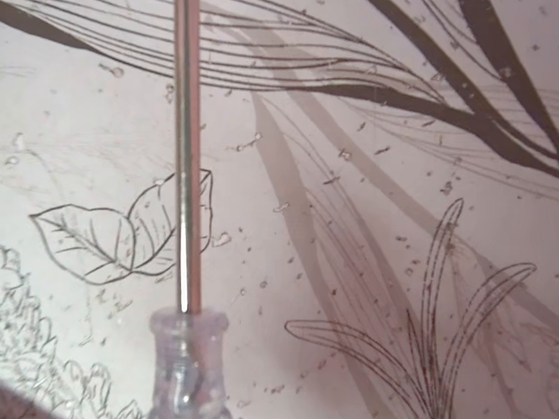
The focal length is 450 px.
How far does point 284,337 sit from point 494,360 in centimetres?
7.0

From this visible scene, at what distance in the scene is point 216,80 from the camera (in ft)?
0.534

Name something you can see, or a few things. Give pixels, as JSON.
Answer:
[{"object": "screwdriver", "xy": [189, 375]}]

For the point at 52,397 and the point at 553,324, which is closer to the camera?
the point at 52,397

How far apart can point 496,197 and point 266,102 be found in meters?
0.084

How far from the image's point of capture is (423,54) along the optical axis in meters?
0.175

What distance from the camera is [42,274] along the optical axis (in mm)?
147

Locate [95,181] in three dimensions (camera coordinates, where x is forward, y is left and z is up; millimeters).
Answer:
(153, 66, 9)

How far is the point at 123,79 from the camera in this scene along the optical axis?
0.518 ft

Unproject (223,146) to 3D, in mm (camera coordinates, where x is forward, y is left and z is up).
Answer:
(161, 21, 21)

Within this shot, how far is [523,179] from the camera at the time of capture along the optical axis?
175mm

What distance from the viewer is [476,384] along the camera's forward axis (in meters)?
0.167

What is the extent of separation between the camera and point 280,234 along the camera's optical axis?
0.529 feet

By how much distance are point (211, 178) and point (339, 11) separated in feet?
0.237

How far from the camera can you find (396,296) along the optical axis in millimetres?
165

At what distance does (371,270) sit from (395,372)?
3.3cm
